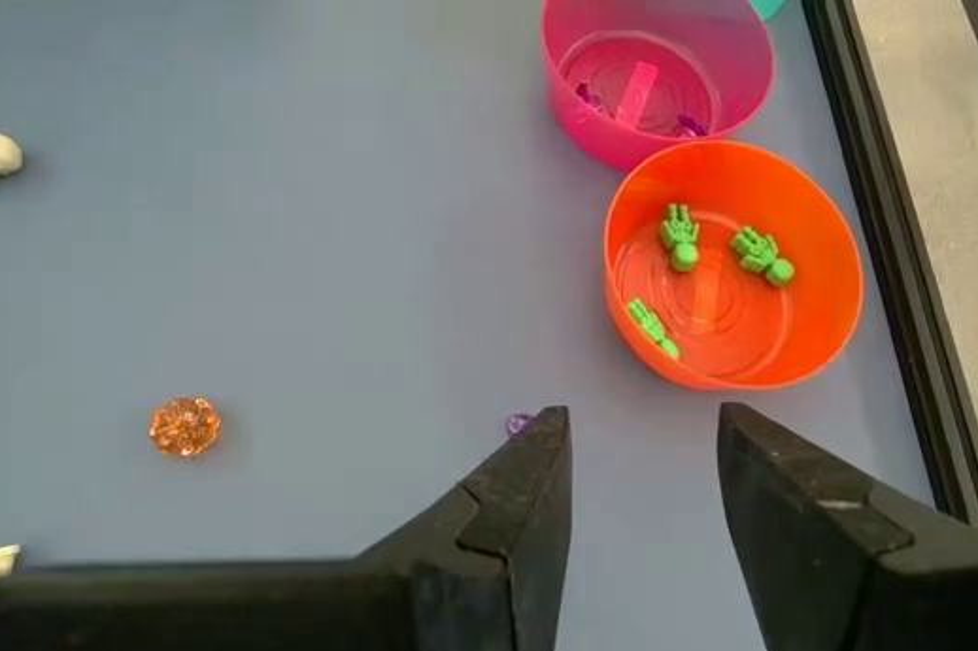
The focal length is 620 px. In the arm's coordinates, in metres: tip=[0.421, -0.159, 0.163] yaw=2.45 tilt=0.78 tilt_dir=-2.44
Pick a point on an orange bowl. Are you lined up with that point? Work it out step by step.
Orange bowl: at (735, 268)
Where the gripper would land if lowered straight down: (538, 529)
Gap right in the image ≈ 0.095 m
Gap up in the image ≈ 0.129 m
Image right, in the arm's axes = (cos(yaw), sin(yaw)) = (cos(2.45), sin(2.45)) = (-0.770, 0.638)
Image up, in the arm's axes = (-sin(yaw), cos(yaw)) = (-0.638, -0.770)
Move = gap right × image right + gap up × image up = 0.095 × (-0.770, 0.638) + 0.129 × (-0.638, -0.770) = (-0.155, -0.039) m
Goal = tip + move = (0.421, -0.159) + (-0.155, -0.039) = (0.266, -0.198) m
Length of the move = √((-0.155)² + (-0.039)²) = 0.160 m
Lined up (within 0.02 m)? 0.160 ≥ 0.02, so no
